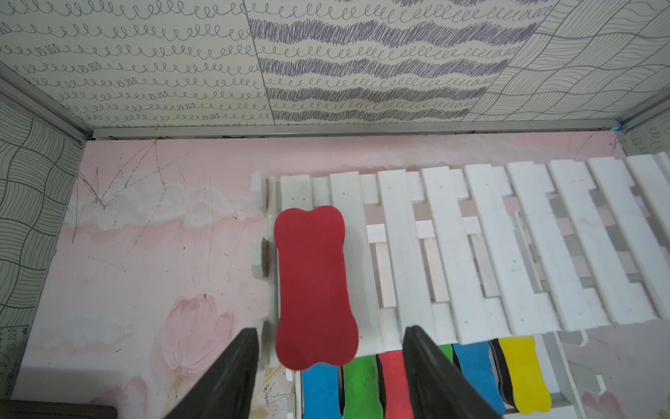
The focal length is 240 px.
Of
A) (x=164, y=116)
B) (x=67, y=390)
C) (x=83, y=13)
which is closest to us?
(x=83, y=13)

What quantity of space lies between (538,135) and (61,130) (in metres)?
0.96

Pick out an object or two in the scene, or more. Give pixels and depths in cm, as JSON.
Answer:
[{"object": "white slatted shelf", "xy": [489, 236], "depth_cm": 15.1}, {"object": "red bone-shaped foam eraser", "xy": [311, 278], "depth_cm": 11.7}]

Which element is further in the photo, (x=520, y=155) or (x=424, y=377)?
(x=520, y=155)

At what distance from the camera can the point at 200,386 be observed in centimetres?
6.6

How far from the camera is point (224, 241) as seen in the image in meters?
0.41

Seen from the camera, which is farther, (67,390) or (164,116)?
(164,116)

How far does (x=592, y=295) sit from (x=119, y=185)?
2.048 feet

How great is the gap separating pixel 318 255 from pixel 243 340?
4.8 centimetres

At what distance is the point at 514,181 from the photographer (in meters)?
0.17

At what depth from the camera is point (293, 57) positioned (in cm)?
36.5

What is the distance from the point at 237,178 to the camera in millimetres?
450

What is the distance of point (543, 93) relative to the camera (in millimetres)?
474

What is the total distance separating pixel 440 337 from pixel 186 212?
440mm

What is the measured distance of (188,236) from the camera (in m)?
0.41

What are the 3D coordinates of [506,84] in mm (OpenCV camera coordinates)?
(318, -217, 446)

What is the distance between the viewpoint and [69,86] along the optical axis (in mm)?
389

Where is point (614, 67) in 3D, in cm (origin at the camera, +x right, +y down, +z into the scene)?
(49.5, -23.5, 42.8)
